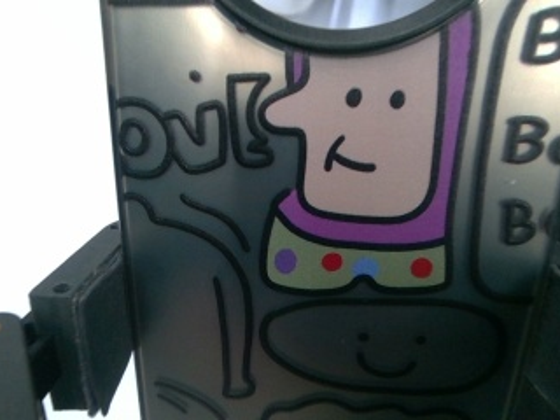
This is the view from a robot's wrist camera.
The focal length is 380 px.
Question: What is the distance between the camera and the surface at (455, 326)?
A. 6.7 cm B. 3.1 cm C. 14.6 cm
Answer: A. 6.7 cm

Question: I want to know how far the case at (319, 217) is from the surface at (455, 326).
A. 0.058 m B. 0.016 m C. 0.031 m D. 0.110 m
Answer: C. 0.031 m

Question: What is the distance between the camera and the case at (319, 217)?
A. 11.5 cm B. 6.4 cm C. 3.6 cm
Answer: B. 6.4 cm

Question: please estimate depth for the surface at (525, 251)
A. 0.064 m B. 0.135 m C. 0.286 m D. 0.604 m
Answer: A. 0.064 m

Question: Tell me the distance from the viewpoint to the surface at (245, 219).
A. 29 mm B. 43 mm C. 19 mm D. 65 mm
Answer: D. 65 mm

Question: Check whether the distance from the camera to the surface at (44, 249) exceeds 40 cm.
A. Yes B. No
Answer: B. No

